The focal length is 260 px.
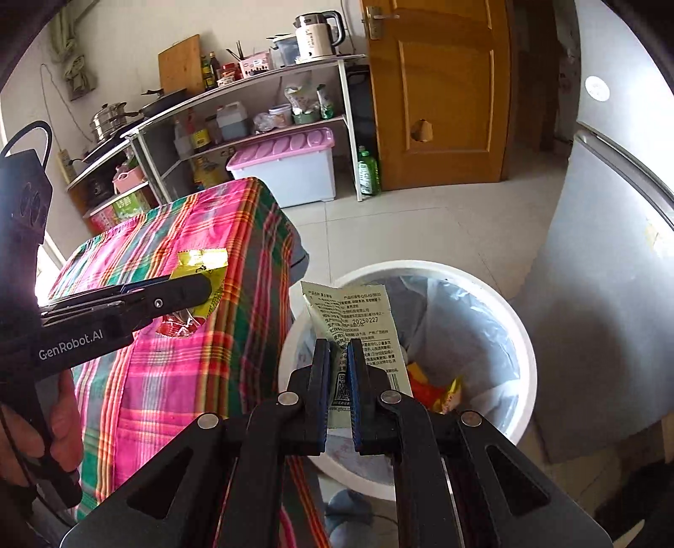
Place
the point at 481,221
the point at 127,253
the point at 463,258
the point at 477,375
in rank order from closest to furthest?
the point at 477,375 → the point at 127,253 → the point at 463,258 → the point at 481,221

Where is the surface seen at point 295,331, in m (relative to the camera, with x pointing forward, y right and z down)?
(0.247, -0.039, 0.046)

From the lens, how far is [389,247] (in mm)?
1020

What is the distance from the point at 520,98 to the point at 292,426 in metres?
2.764

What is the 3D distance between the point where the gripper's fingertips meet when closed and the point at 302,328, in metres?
0.124

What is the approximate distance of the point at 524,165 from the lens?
145.9 cm

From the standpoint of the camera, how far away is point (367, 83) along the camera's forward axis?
3.021 feet

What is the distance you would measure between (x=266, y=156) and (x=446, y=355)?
1.137m

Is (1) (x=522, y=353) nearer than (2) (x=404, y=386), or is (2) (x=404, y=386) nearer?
(2) (x=404, y=386)

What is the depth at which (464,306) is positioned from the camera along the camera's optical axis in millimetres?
274

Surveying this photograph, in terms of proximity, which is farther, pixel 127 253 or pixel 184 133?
pixel 184 133

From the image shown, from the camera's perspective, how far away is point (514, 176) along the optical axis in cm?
133.7

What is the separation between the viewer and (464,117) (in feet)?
3.258

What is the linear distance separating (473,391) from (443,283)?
0.145m

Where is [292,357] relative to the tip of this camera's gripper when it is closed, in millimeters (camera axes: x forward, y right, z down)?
(99, -40, 31)

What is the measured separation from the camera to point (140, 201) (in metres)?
1.145

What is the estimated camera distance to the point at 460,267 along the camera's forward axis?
0.896 meters

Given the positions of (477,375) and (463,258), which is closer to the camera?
(477,375)

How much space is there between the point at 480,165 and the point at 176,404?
159.4cm

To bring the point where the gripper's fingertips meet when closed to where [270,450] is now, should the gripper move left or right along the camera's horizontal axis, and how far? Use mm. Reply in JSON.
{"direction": "left", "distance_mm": 17}

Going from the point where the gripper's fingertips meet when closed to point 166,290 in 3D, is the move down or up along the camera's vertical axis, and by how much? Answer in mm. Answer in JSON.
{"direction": "up", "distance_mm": 33}

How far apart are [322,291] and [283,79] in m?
1.521

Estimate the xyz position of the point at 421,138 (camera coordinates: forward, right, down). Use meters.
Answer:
(1.084, 0.421, -0.716)

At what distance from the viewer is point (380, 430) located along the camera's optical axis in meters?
0.066

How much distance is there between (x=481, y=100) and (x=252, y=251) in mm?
1362

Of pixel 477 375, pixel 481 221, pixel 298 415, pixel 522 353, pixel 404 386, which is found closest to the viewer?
pixel 298 415

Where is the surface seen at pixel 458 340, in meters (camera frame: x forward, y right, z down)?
(0.296, 0.156, 0.072)
